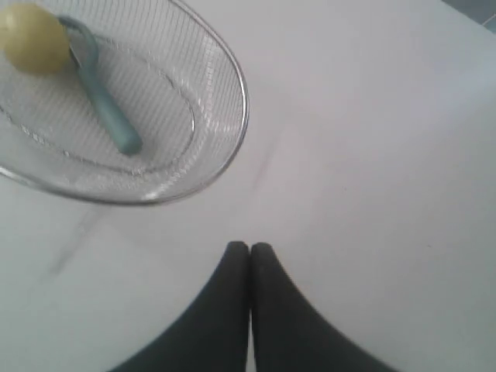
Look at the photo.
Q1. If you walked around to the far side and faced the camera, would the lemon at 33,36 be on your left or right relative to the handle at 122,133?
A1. right

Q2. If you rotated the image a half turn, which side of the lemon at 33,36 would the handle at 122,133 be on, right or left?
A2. left

